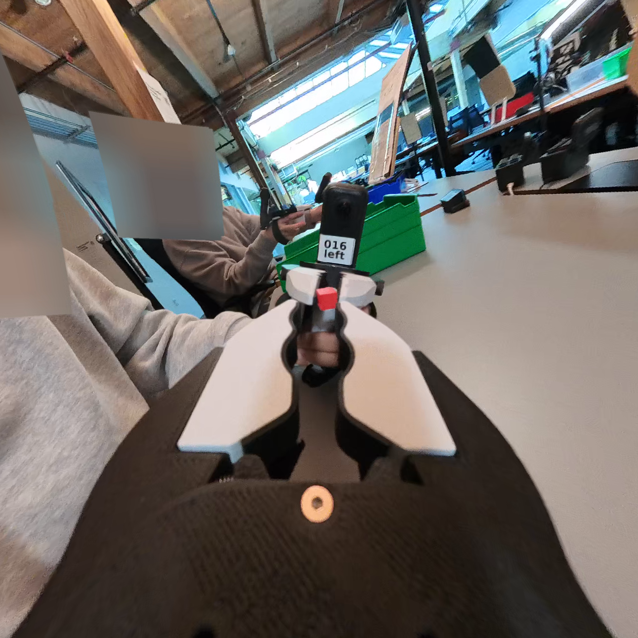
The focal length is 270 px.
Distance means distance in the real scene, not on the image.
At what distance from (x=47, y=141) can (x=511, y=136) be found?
4.979 metres

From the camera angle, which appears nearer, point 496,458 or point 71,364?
point 496,458

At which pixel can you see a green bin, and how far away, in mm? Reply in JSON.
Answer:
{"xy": [386, 235], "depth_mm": 487}

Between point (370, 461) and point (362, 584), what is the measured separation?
0.032m

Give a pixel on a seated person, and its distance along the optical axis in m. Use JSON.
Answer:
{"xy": [224, 255], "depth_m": 1.058}

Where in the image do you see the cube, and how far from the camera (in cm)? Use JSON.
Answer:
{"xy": [326, 298], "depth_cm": 15.3}

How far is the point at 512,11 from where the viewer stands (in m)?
4.742

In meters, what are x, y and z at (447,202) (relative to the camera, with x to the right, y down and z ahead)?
(0.304, -0.276, 0.632)

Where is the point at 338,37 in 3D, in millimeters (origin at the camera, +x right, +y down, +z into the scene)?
(360, -5129, 4875)

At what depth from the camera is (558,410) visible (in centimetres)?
16.9

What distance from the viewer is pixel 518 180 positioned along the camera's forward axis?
1.904ft

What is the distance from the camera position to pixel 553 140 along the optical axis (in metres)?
1.792

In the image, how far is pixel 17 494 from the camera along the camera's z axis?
0.673 feet

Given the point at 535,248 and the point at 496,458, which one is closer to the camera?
the point at 496,458

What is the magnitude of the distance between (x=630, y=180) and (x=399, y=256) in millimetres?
326

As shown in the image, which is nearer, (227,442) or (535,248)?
(227,442)

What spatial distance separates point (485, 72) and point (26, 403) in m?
3.137

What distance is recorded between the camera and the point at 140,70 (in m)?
1.488

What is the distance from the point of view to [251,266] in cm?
100.8

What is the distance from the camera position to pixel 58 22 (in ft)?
8.842
